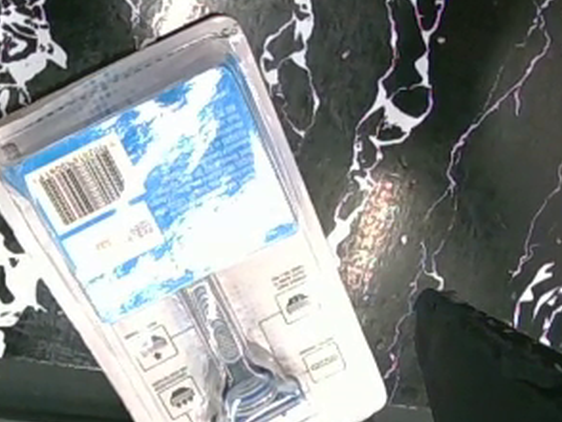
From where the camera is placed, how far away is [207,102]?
0.821ft

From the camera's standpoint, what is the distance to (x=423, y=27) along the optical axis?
0.29 metres

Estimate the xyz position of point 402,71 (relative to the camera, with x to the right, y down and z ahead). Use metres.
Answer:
(0.046, -0.054, 0.291)

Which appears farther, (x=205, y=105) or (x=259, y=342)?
(x=259, y=342)

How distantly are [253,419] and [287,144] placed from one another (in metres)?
0.12

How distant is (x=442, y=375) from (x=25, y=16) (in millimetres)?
179

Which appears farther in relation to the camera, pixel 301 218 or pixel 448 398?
pixel 301 218

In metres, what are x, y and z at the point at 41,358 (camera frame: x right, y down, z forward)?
(-0.095, 0.058, 0.287)

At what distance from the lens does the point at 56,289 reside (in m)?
0.28

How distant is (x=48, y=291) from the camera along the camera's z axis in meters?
0.28

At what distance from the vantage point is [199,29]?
0.26 meters

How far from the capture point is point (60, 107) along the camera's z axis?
245 millimetres

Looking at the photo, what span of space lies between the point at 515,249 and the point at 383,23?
0.12m

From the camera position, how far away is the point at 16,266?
270 millimetres

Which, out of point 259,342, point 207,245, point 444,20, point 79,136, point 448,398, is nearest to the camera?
point 448,398

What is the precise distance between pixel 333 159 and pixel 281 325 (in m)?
0.07

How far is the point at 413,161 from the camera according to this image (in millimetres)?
308

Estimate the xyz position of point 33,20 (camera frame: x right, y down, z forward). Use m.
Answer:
(-0.082, -0.063, 0.240)

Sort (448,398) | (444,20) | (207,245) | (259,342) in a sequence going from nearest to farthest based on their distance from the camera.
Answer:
(448,398)
(207,245)
(444,20)
(259,342)

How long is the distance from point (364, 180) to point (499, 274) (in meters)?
0.09

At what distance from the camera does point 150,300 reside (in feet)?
0.89

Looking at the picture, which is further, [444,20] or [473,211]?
[473,211]

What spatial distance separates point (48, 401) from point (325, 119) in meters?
0.16
